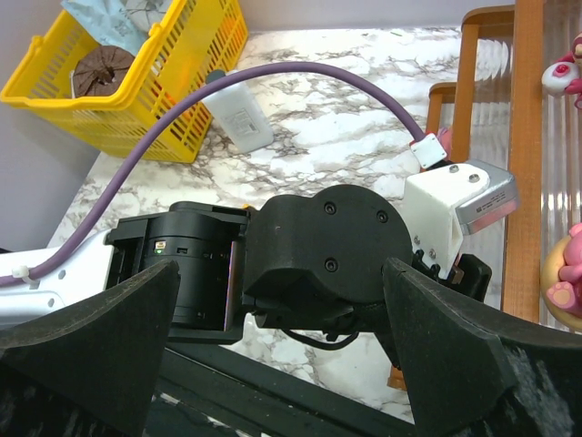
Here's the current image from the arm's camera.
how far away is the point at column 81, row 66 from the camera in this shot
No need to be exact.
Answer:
The point at column 81, row 66 lies at roughly 60 cm from the camera.
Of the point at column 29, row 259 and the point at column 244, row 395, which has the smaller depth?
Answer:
In this photo, of the point at column 29, row 259 and the point at column 244, row 395, the one closer to the camera is the point at column 29, row 259.
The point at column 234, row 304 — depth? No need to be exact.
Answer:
In this image, the depth of the point at column 234, row 304 is roughly 22 cm.
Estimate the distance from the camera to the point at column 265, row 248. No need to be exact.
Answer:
The point at column 265, row 248 sits 16 cm from the camera.
